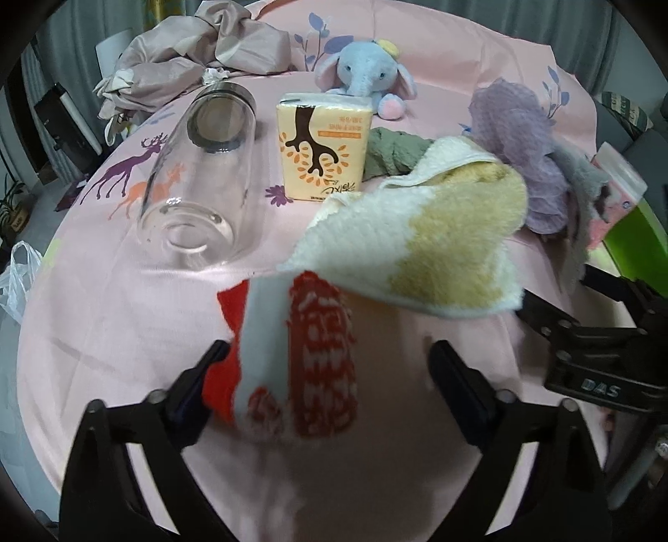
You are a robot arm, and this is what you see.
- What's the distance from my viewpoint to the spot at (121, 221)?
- 15 cm
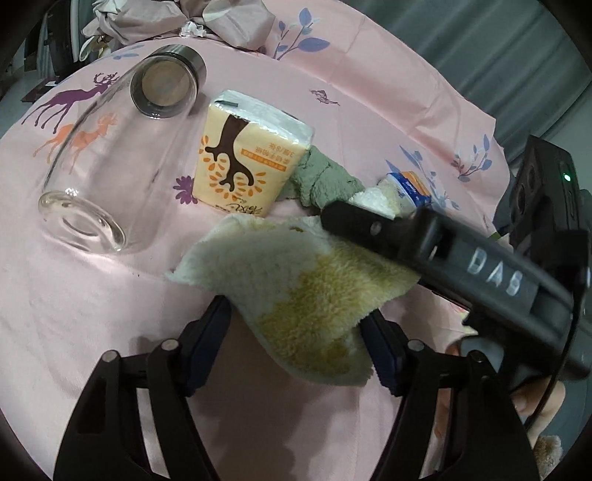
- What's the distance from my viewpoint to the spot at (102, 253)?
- 9 cm
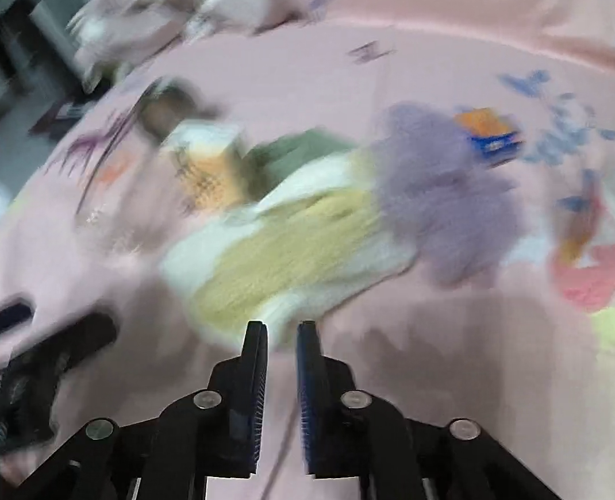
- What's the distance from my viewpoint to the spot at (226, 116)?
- 35 cm
